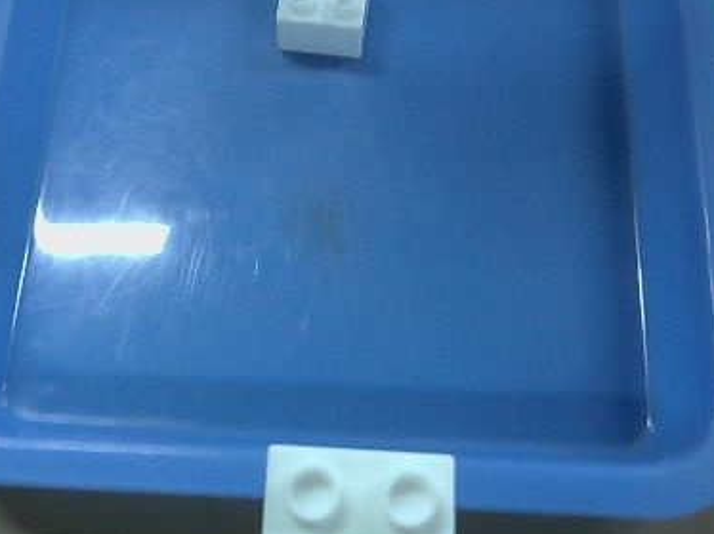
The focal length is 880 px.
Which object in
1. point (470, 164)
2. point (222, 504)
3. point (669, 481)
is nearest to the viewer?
point (669, 481)

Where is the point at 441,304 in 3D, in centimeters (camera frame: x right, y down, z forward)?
(2.9, 1.3, 30.7)

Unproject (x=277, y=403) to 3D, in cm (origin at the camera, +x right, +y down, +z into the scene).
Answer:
(-2.7, 4.6, 29.3)

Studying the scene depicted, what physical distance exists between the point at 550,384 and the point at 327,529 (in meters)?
0.169

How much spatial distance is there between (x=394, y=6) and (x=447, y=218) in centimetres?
9.3

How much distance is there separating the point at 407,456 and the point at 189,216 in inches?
7.53

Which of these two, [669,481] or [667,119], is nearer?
[669,481]

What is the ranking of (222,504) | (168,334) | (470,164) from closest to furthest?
(222,504) → (168,334) → (470,164)

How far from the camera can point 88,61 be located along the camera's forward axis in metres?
0.343

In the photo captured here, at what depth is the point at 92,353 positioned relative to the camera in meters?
0.299

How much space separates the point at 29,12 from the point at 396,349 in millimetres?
188

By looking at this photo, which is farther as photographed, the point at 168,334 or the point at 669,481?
the point at 168,334

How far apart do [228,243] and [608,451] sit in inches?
5.76

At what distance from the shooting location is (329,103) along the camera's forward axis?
0.336 m

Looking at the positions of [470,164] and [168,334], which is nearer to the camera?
[168,334]

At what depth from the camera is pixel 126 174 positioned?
0.325 metres

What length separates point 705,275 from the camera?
0.283 meters

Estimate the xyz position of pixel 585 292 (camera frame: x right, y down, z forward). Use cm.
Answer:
(7.8, 0.9, 30.9)

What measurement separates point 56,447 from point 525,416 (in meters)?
0.150

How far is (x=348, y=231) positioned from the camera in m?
0.317

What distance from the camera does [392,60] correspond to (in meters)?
0.344

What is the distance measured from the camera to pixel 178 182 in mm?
324

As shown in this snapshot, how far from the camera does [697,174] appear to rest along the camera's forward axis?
11.59 inches
